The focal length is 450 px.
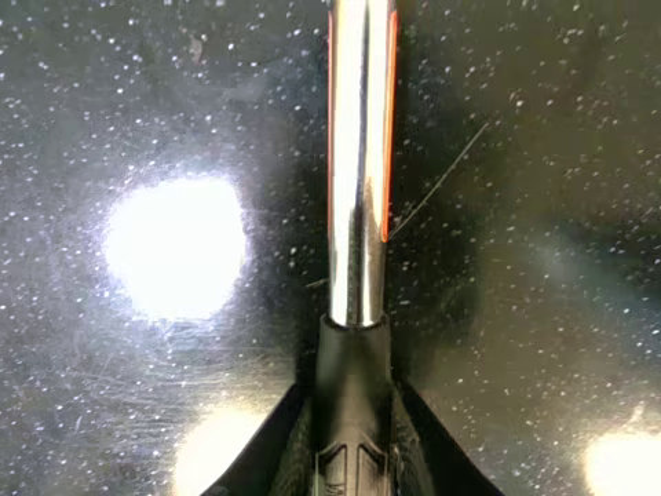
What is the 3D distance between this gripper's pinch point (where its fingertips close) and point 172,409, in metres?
0.041

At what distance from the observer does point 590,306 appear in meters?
0.090

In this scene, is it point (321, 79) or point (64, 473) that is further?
point (64, 473)

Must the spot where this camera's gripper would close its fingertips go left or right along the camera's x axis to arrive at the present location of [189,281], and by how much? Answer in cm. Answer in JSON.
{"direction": "left", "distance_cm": 3.3}

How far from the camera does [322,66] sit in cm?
7.9

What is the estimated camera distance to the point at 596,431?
0.327ft

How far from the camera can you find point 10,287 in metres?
0.095

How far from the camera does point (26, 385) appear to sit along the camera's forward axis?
10.2 cm

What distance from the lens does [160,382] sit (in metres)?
0.101

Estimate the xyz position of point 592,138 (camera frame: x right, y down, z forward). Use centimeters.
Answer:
(4.8, -2.0, 8.0)

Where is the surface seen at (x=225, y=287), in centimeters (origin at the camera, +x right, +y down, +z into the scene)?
(-2.1, 0.8, 9.3)

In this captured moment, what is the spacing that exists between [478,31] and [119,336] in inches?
3.63

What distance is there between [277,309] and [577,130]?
6.7 cm

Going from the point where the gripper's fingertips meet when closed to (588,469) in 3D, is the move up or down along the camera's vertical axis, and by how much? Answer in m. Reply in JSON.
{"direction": "down", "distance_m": 0.021}

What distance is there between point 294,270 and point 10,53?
0.206ft

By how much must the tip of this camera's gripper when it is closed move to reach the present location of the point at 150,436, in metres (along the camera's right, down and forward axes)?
(-0.046, 0.012, 0.006)

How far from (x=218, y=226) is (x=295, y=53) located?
0.035m

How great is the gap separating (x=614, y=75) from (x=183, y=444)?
0.383 ft

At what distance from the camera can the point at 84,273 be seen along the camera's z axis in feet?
0.306

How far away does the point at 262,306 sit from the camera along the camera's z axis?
3.69 inches

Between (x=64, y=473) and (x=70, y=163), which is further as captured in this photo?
(x=64, y=473)

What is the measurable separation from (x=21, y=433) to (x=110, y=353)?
0.032 meters

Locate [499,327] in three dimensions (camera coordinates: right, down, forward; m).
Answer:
(0.035, 0.017, 0.093)

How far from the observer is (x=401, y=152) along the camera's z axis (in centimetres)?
8.3
